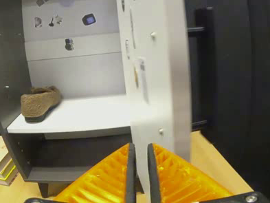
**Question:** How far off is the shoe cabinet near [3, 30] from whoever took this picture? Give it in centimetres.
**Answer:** approx. 52.1 cm

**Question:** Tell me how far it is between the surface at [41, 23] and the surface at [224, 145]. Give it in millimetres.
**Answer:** approx. 1072 mm

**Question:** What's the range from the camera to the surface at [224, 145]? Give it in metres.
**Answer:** approx. 1.118 m

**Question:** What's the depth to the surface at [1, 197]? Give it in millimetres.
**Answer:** approx. 570 mm

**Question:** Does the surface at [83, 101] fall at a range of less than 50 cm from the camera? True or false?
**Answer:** false

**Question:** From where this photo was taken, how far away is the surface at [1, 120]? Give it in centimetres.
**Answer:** approx. 49.6 cm

